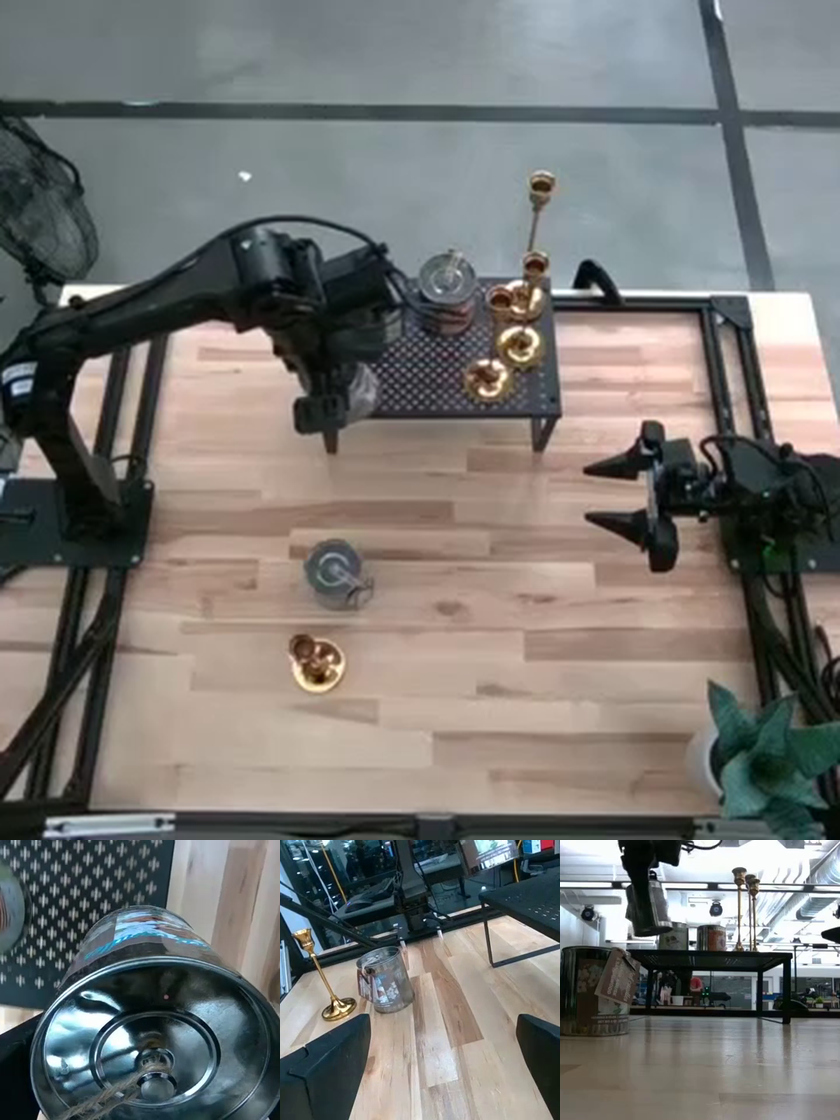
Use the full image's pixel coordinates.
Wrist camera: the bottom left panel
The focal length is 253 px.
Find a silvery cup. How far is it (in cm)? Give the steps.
Position in the image: (158, 1015)
Opposite edges: (45, 1012), (275, 1012)
Span in pixels = 275 - 45 = 230 px
Real span ~ 6.4 cm
Distance from the camera = focal length * real span / span in pixels = 253 * 6.4 / 230 = 7.0 cm
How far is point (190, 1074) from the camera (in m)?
0.08
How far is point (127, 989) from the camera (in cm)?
6.8
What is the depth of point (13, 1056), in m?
0.07
